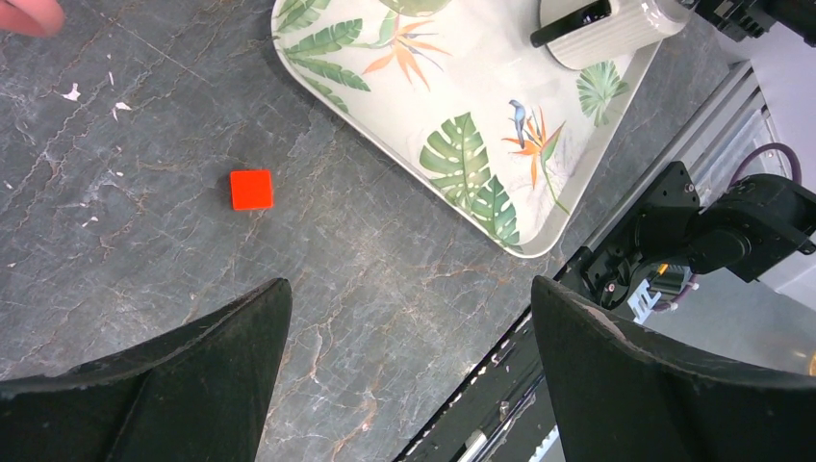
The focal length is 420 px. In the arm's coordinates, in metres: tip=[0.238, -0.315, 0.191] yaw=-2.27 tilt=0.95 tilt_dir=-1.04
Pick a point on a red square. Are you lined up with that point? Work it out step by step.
Red square: at (250, 182)
Where the gripper would land if lowered straight down: (310, 256)
Error right in the picture ≈ -0.043 m
Error up in the picture ≈ 0.050 m
Picture right, in the arm's axes = (cos(yaw), sin(yaw)) = (cos(-2.27), sin(-2.27)) = (-0.644, -0.765)
Picture up, in the arm's axes = (-sin(yaw), cos(yaw)) = (0.765, -0.644)
Move = error right × picture right + error up × picture up = -0.043 × (-0.644, -0.765) + 0.050 × (0.765, -0.644) = (0.066, 0.001) m
Goal = tip + move = (0.238, -0.315) + (0.066, 0.001) = (0.304, -0.314) m
Length of the move = √(0.066² + 0.001²) = 0.066 m
Lined up (within 0.02 m)? 0.066 ≥ 0.02, so no
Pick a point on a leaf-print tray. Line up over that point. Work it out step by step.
Leaf-print tray: at (491, 120)
Where the gripper would land if lowered straight down: (310, 256)
Error right in the picture ≈ 0.159 m
Error up in the picture ≈ 0.115 m
Picture right, in the arm's axes = (cos(yaw), sin(yaw)) = (cos(-2.27), sin(-2.27)) = (-0.644, -0.765)
Picture up, in the arm's axes = (-sin(yaw), cos(yaw)) = (0.765, -0.644)
Move = error right × picture right + error up × picture up = 0.159 × (-0.644, -0.765) + 0.115 × (0.765, -0.644) = (-0.014, -0.196) m
Goal = tip + move = (0.238, -0.315) + (-0.014, -0.196) = (0.224, -0.511) m
Length of the move = √((-0.014)² + (-0.196)²) = 0.196 m
Already lined up (within 0.02 m)? 0.196 ≥ 0.02, so no
